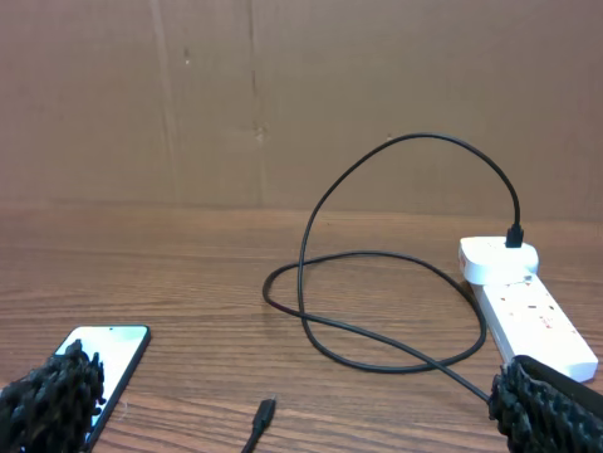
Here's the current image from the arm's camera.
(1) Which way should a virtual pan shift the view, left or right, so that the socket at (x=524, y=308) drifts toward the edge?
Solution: left
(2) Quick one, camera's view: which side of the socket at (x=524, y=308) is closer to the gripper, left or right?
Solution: left
